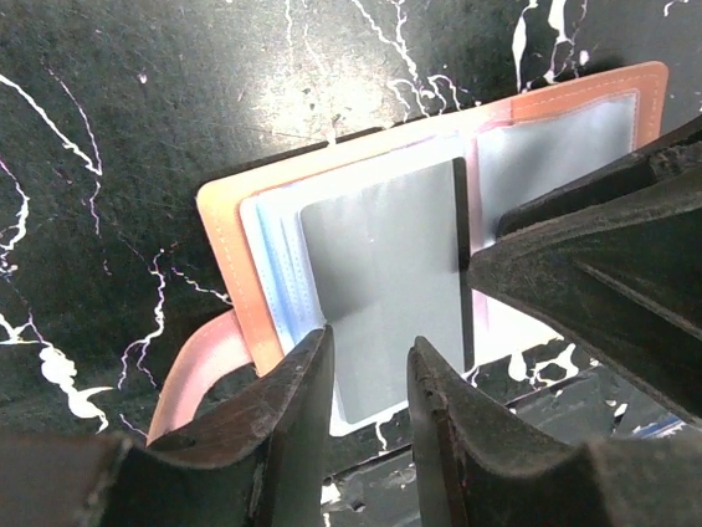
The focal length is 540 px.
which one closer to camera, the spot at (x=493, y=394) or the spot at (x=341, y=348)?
spot at (x=341, y=348)
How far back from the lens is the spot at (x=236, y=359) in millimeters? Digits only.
176
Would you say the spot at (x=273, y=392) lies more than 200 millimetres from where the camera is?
No.
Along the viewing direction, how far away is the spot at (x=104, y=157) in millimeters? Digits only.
140
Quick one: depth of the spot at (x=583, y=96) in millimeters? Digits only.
175
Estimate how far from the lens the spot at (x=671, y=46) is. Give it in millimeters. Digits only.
185
